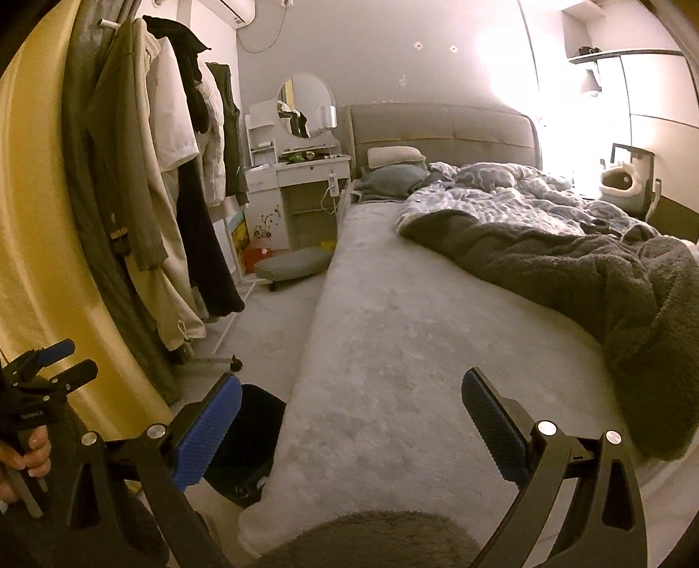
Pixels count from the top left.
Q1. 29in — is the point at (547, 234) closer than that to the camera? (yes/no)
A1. Yes.

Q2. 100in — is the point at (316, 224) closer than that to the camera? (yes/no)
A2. Yes.

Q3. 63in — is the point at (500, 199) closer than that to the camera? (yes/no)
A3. Yes.

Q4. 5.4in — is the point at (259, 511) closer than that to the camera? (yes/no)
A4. No.

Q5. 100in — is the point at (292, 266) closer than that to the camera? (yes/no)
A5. Yes.

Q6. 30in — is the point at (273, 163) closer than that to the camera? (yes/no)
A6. No.

